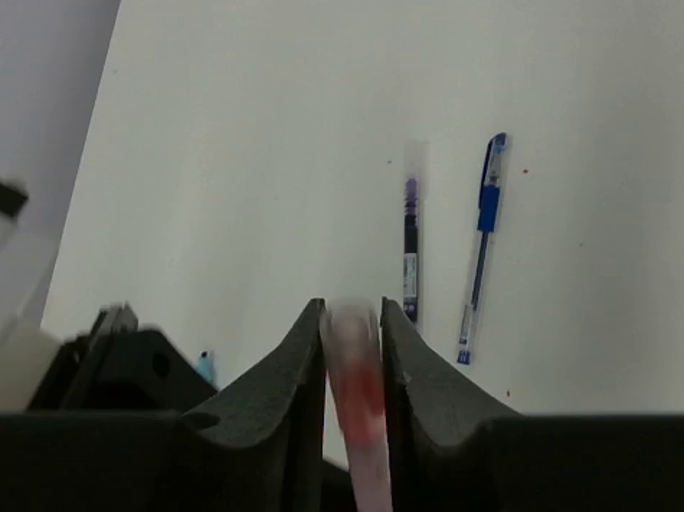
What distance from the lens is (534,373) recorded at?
1.060 ft

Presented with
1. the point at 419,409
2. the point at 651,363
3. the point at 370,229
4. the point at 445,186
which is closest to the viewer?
the point at 419,409

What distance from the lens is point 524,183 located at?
13.75 inches

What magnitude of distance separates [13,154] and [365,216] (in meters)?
0.485

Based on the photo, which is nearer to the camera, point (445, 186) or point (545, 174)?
point (545, 174)

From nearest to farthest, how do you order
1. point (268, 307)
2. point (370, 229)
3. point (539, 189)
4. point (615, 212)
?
point (615, 212) < point (539, 189) < point (370, 229) < point (268, 307)

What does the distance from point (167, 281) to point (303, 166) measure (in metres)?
0.176

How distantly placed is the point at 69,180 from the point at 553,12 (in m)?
0.612

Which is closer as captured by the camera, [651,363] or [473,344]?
[651,363]

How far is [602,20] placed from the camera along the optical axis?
341 mm

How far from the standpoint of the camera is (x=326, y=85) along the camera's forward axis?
467 mm

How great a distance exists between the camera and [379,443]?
0.475ft

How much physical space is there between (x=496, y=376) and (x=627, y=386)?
0.237 ft

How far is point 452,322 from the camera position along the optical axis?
1.177 ft

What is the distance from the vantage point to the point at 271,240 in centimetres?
46.5

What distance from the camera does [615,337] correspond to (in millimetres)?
302

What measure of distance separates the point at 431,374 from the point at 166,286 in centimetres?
46.9

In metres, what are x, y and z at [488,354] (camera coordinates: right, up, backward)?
(0.089, -0.060, -0.341)

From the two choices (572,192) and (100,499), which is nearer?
(100,499)

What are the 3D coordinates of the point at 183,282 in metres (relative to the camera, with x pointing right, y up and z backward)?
(-0.143, -0.024, -0.516)

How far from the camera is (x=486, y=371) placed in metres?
0.340

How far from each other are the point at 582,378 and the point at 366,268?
0.532 feet

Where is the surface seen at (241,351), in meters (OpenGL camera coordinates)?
(-0.081, -0.077, -0.459)
